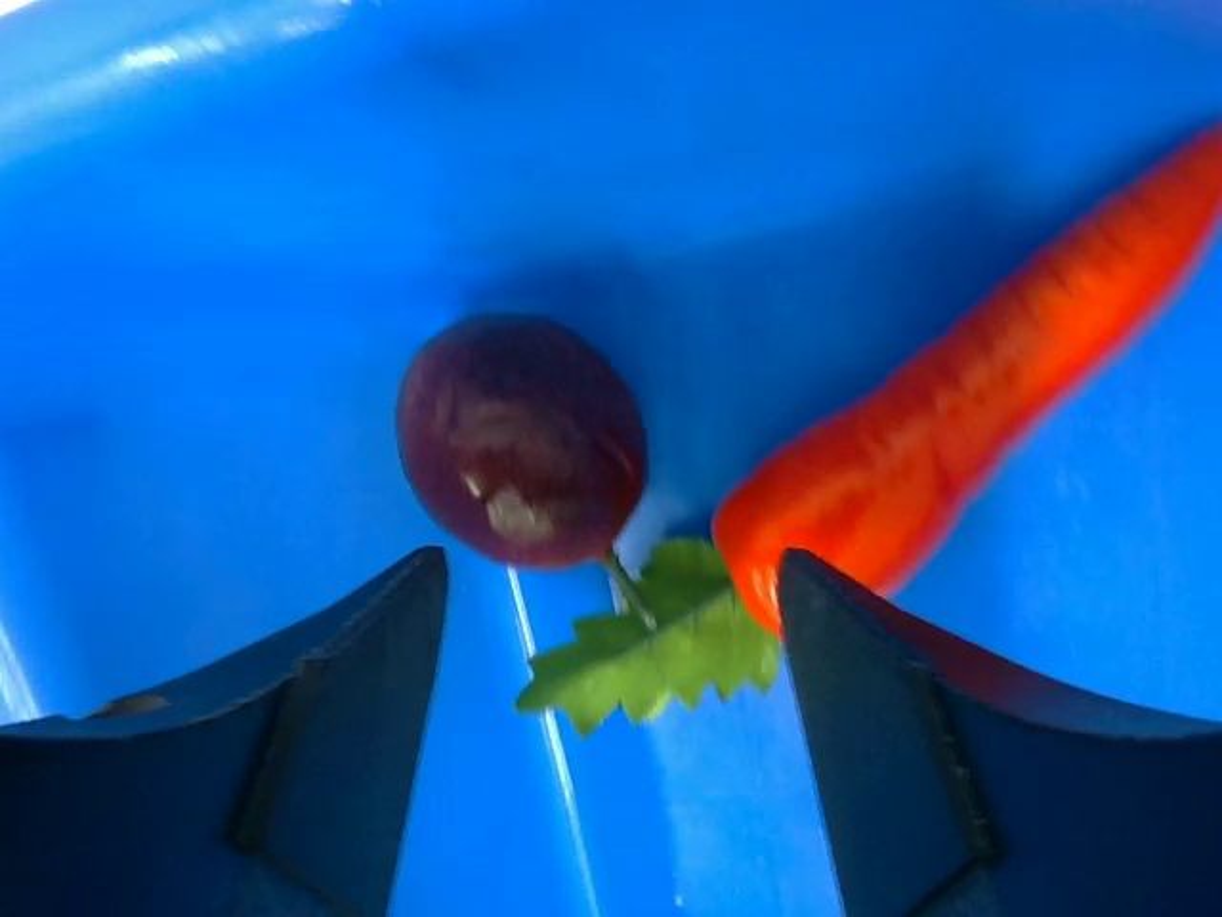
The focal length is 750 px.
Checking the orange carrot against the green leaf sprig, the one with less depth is the orange carrot.
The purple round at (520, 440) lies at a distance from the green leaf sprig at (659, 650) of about 64 mm.
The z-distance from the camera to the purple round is 163 mm.
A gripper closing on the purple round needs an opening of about 57 mm.
